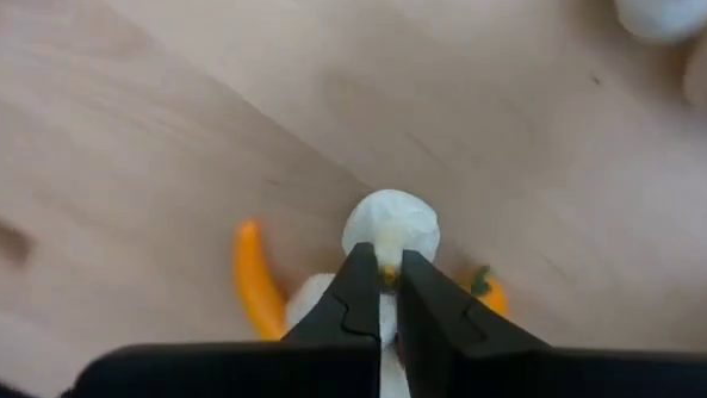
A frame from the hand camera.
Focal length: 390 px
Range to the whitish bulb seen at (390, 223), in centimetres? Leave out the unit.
11

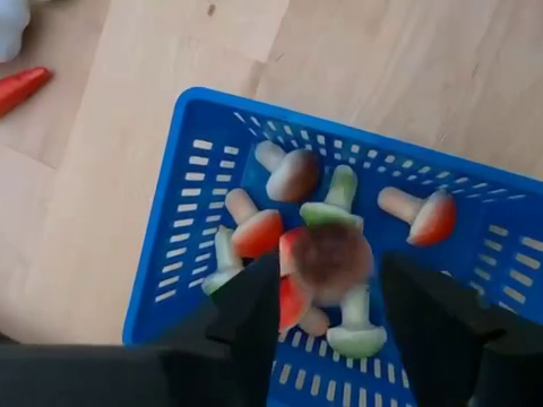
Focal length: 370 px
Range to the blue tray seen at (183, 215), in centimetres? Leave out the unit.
16

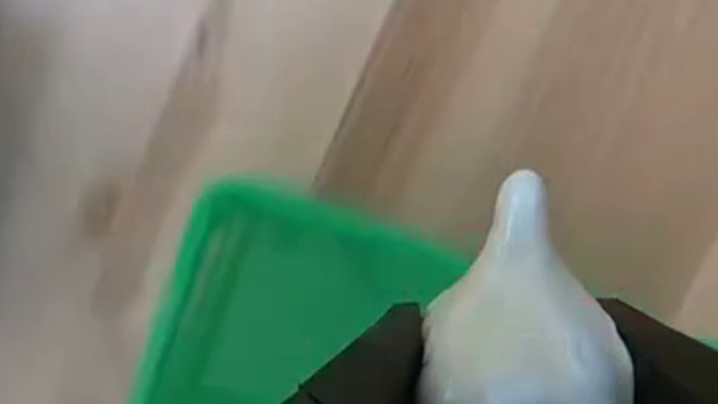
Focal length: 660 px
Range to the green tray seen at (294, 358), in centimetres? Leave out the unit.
22

